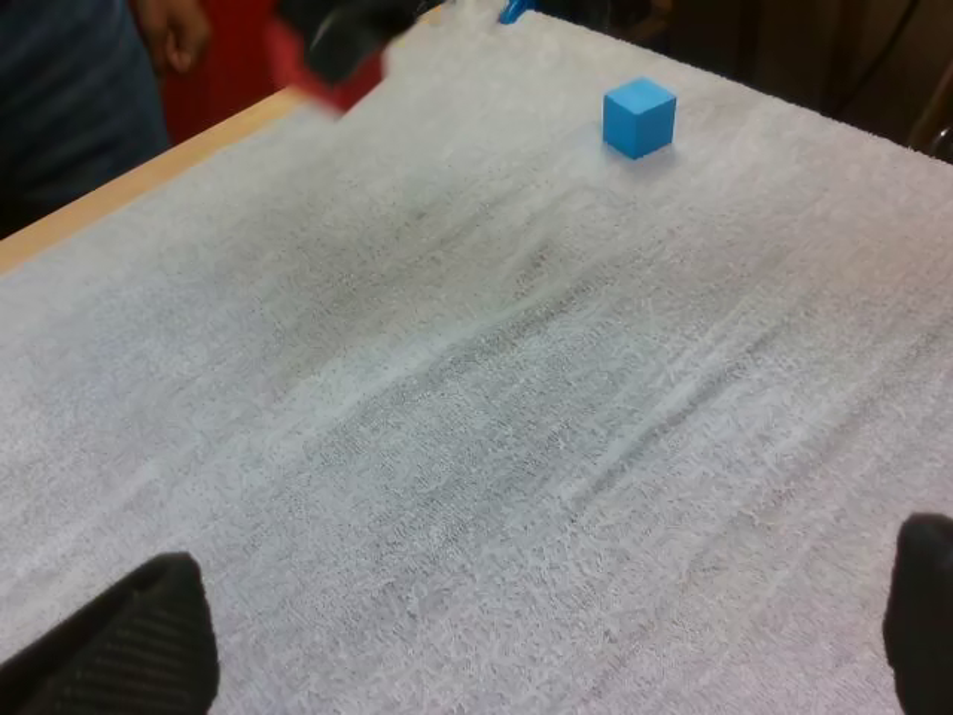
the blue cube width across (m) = 0.053
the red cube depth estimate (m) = 0.429
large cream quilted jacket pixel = Large cream quilted jacket not found
